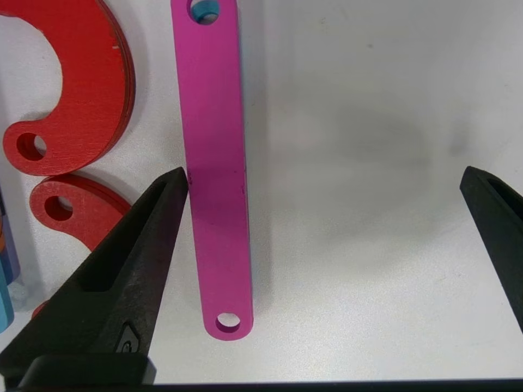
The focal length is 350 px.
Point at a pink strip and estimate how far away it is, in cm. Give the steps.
Position in the image: (216, 164)
Endpoints: (187, 171), (245, 167)
Size in pixels = √((245 − 187)² + (171 − 167)²) = 58 px
Physical size ≈ 2.0 cm
Depth = focal length × physical size ÷ size in pixels = 350 × 2.0 ÷ 58 = 12.1 cm
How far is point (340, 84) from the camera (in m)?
0.124
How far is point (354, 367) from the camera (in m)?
0.162
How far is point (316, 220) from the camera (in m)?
0.139
